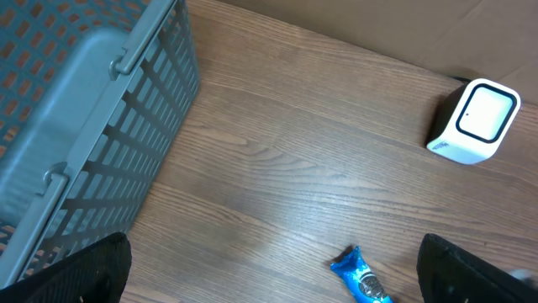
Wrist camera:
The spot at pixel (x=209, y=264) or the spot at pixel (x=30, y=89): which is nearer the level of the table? spot at pixel (x=209, y=264)
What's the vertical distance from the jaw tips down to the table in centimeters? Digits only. 37.8
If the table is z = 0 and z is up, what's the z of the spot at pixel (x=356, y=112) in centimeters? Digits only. 0.0
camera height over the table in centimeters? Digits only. 47.7
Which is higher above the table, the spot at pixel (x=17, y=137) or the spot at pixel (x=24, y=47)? spot at pixel (x=24, y=47)
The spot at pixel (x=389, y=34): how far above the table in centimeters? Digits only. 5.4
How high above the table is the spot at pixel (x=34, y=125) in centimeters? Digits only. 2.3
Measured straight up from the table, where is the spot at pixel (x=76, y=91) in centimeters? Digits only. 1.7
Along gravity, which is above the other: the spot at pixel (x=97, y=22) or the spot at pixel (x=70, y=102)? spot at pixel (x=97, y=22)
